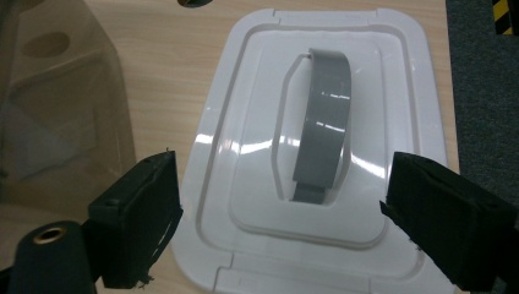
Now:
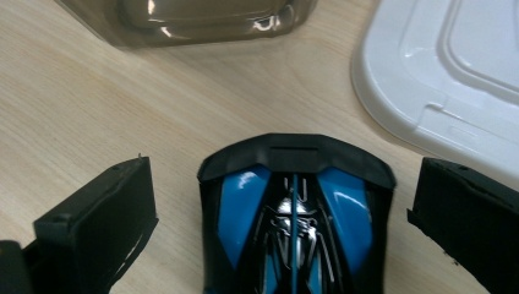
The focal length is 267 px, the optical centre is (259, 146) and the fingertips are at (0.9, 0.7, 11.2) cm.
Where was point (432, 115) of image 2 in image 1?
[226, 273]
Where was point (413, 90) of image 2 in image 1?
[208, 256]
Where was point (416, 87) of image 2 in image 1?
[210, 253]
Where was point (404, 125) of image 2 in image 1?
[205, 290]
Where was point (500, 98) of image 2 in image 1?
[277, 237]
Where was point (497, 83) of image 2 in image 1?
[270, 229]
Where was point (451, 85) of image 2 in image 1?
[241, 238]
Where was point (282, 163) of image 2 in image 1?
out of view
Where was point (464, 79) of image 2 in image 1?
[249, 230]
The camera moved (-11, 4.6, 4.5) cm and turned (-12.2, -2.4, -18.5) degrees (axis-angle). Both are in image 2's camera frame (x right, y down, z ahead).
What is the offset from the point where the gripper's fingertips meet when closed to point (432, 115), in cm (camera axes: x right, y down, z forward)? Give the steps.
Match in image 1: (226, 273)
Lens distortion: small
With the camera's turn undone = (226, 273) rotated by (12.2, 2.4, 18.5) degrees = (212, 196)
Shift in x = 212 − 432 = -220 px
Pixels from centre = 212 − 259 = -47 px
Depth = (focal length × move right − pixels from centre × move ahead) / shift = (267 × (-11) − (-47) × 4.5) / (-220) = (-2937 − (-211.5)) / (-220) = -2725.5 / (-220) = 12.4 cm
Right of the camera = (x − centre x) × depth / focal length = (432 − 259) × 12.4 / 267 = 8.0 cm
Down from the camera = (y − centre y) × depth / focal length = (115 − 146) × 12.4 / 267 = -1.4 cm
From the fingertips = (right, down, depth) − fingertips = (8.0, -1.4, 12.4) − (0.9, 0.7, 11.2) = (7.1, -2.1, 1.2) cm
Between the fingers? no
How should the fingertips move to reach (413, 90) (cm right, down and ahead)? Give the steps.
Match in image 1: (208, 256)
Lens distortion: small
With the camera's turn undone = (208, 256) rotated by (12.2, 2.4, 18.5) degrees = (200, 176)
Shift in x = 200 − 413 = -213 px
Pixels from centre = 200 − 259 = -59 px
Depth = (focal length × move right − pixels from centre × move ahead) / shift = (267 × (-11) − (-59) × 4.5) / (-213) = (-2937 − (-265.5)) / (-213) = -2671.5 / (-213) = 12.5 cm
Right of the camera = (x − centre x) × depth / focal length = (413 − 259) × 12.5 / 267 = 7.2 cm
Down from the camera = (y − centre y) × depth / focal length = (90 − 146) × 12.5 / 267 = -2.6 cm
From the fingertips = (right, down, depth) − fingertips = (7.2, -2.6, 12.5) − (0.9, 0.7, 11.2) = (6.3, -3.3, 1.3) cm
Between the fingers? no
